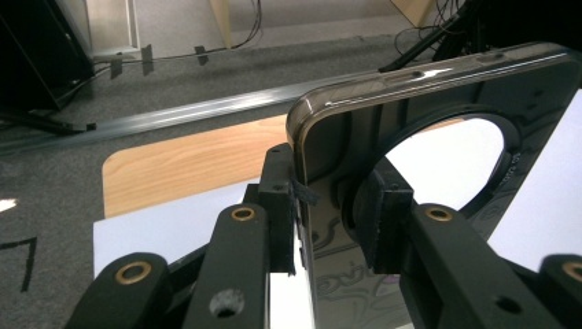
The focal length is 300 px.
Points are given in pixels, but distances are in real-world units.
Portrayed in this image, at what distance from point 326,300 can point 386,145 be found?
0.08m

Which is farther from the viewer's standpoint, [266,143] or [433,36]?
[433,36]

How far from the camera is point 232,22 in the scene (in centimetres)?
160.0

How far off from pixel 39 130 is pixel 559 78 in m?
1.50

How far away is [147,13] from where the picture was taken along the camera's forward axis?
1.66 metres

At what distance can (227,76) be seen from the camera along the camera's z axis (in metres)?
1.44

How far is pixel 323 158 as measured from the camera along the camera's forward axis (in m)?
0.09

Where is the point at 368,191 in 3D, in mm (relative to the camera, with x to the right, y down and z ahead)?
(23, 8, 88)

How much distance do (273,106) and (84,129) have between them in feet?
2.53

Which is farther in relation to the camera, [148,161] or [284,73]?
[284,73]

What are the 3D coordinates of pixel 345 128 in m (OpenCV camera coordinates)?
(0.015, -0.010, 0.081)

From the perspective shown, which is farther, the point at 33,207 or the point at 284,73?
the point at 284,73

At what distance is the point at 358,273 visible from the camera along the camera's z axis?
121 millimetres

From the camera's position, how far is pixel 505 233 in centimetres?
35.1

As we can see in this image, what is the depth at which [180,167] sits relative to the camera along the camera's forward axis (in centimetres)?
37.9

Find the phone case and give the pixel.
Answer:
(427, 137)

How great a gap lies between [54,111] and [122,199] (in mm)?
1197

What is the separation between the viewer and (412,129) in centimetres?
8.7
